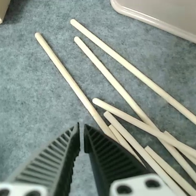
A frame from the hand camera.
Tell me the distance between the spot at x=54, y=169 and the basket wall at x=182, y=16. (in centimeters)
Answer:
Approximately 15.9 centimeters.
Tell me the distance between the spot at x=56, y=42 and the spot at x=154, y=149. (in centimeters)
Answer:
Approximately 13.3 centimeters.
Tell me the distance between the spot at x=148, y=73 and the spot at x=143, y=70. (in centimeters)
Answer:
Approximately 0.5 centimeters.
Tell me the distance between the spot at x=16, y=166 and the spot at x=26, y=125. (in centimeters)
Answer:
Approximately 3.6 centimeters.
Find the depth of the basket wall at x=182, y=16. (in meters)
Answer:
Approximately 0.161 meters.
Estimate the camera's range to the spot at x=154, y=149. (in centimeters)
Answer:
Approximately 15.5 centimeters.
